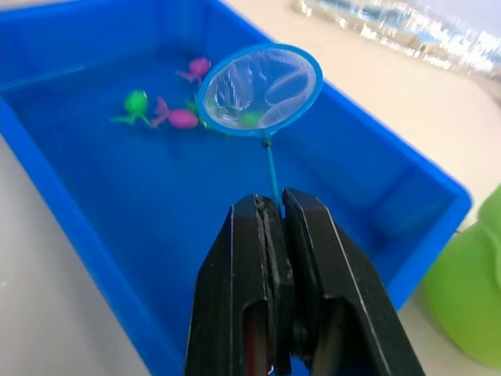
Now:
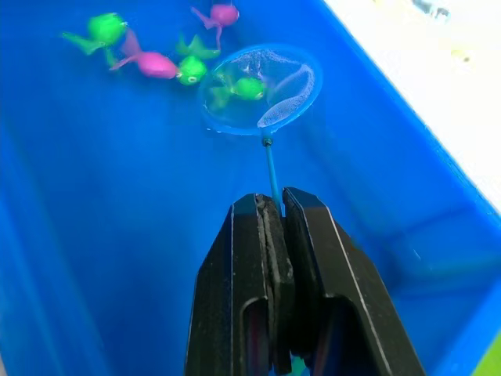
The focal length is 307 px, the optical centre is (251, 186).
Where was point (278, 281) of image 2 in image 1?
on the gripper
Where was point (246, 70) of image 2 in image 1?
moved
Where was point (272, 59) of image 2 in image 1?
moved
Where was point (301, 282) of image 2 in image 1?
on the gripper
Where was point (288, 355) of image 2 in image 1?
on the gripper
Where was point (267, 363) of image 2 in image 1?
on the gripper
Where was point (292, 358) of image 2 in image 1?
on the gripper
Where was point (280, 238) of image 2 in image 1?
on the gripper
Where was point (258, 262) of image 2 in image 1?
on the gripper
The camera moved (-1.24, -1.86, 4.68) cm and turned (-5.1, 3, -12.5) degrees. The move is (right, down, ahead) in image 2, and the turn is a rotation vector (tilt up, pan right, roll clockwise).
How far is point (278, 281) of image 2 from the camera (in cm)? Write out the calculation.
Same point in image 1: it moves with the camera, so can't triangulate
Depth by eye ≈ 6.0 cm
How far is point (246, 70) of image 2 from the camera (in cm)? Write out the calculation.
Same point in image 1: it moved, so can't triangulate
Depth by eye ≈ 18.6 cm
